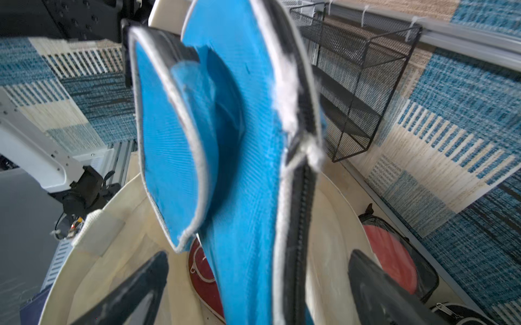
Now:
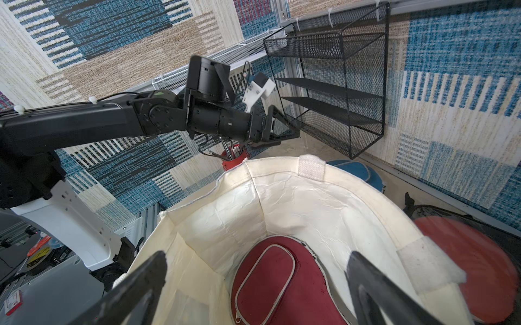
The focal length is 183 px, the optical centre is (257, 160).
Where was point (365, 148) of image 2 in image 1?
[348, 155]
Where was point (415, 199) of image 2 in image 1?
[375, 211]
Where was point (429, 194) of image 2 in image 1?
[384, 212]
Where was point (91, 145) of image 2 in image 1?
[69, 53]
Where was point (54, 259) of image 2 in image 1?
[6, 163]
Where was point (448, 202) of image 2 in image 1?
[395, 223]
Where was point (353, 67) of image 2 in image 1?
[365, 76]
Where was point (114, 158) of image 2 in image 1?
[95, 78]
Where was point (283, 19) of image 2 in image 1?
out of view
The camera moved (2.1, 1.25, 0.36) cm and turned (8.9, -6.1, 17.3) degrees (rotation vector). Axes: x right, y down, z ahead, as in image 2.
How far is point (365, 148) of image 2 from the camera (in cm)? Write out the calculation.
Match in image 1: (348, 155)
Lens distortion: small
With the camera's turn undone = (348, 155) rotated by (-8.9, 6.1, -17.3) degrees = (371, 152)
Parallax in x = 371 − 365 = 6 px, too small to triangulate
Depth by eye ≈ 51.4 cm
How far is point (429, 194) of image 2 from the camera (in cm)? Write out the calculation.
Match in image 1: (384, 212)
Lens distortion: small
With the camera's turn undone = (384, 212) rotated by (-8.9, 6.1, -17.3) degrees = (438, 200)
Parallax in x = 438 − 429 = 9 px, too small to triangulate
Depth by eye ≈ 44.5 cm
